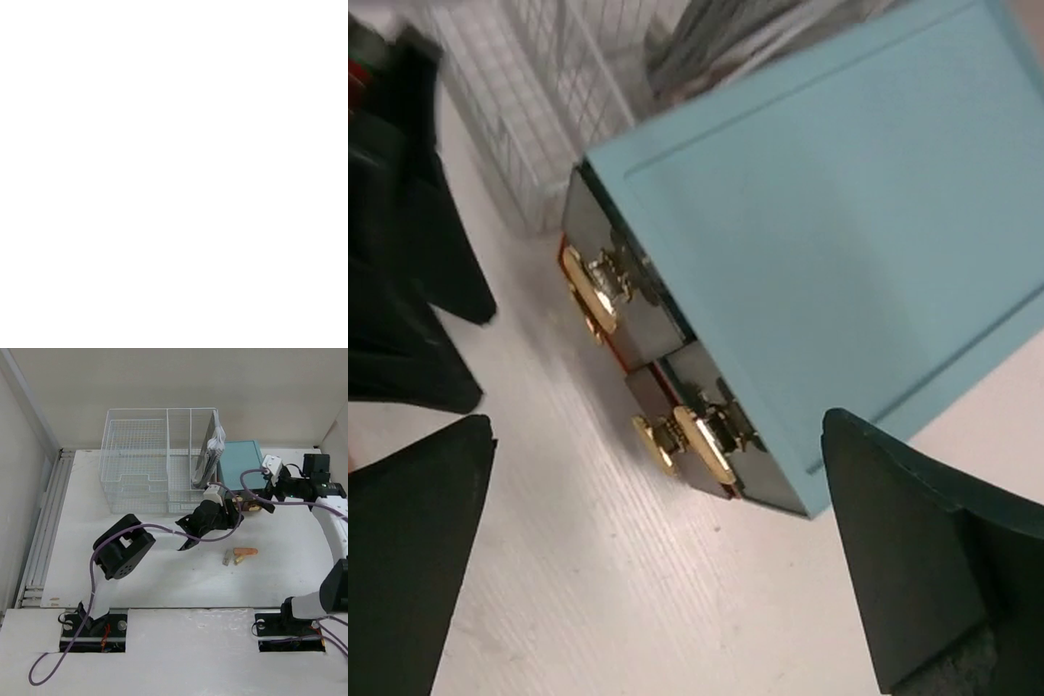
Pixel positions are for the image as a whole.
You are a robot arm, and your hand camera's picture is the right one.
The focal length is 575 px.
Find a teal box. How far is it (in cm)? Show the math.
Position in the image: (863, 217)
Endpoints: (739, 83), (935, 415)
Apparent size = sqrt((935 - 739)^2 + (415 - 83)^2) = 386 px
Real size ≈ 15.8 cm
Depth = focal length * real size / apparent size = 575 * 15.8 / 386 = 23.5 cm
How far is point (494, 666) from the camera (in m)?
0.311
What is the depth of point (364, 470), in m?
0.105
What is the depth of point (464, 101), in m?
0.349
